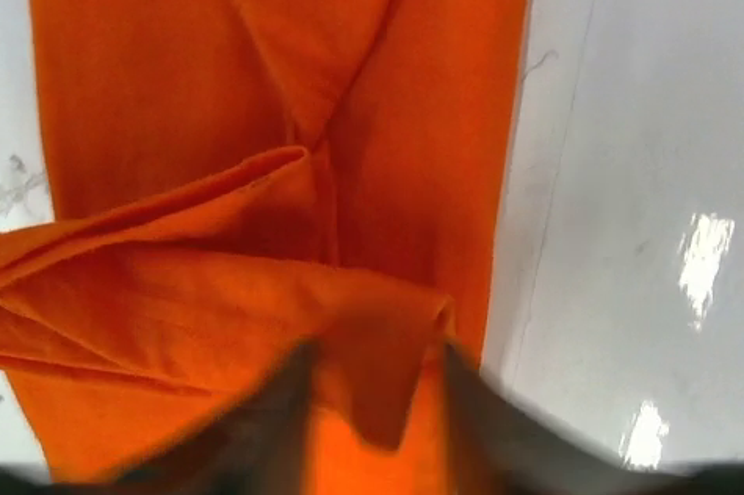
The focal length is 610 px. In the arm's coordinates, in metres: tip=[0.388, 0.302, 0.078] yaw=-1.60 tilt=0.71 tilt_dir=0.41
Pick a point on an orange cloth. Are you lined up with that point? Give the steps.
Orange cloth: at (278, 72)
Spot straight below the gripper: (376, 356)
Offset right in the image ~ -0.045 m
Offset up in the image ~ 0.070 m
Image right, in the arm's axes = (cos(yaw), sin(yaw)) = (cos(-1.60), sin(-1.60)) = (-0.029, -1.000)
Image up, in the arm's axes = (-sin(yaw), cos(yaw)) = (1.000, -0.029)
Move = offset right * image right + offset up * image up = -0.045 * (-0.029, -1.000) + 0.070 * (1.000, -0.029) = (0.071, 0.043) m
New position = tip + move = (0.388, 0.302) + (0.071, 0.043) = (0.459, 0.345) m
Length of the move = sqrt(0.071**2 + 0.043**2) = 0.083 m
Lined up (within 0.02 m)? 0.083 >= 0.02, so no
